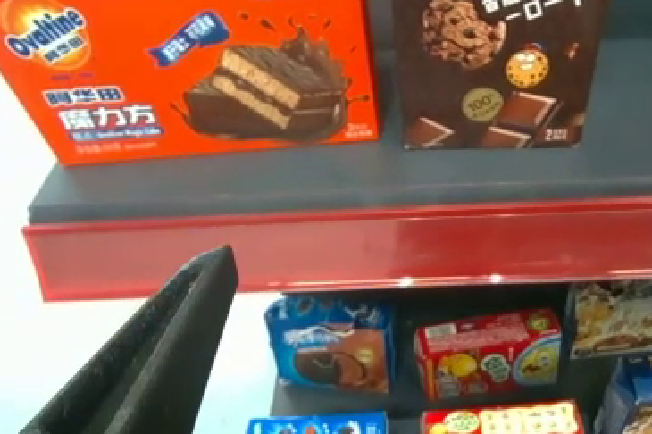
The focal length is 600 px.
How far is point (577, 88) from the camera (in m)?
0.263
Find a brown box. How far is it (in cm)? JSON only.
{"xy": [497, 33], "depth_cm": 24.5}
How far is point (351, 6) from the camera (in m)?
0.252
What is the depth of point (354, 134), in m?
0.296
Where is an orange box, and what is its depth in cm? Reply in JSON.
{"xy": [172, 66], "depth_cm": 26.8}
